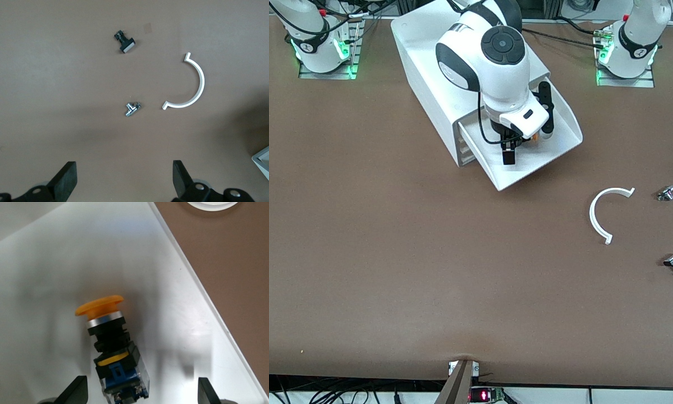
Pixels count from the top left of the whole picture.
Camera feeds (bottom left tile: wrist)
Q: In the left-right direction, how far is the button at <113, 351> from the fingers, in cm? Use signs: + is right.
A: -2.1
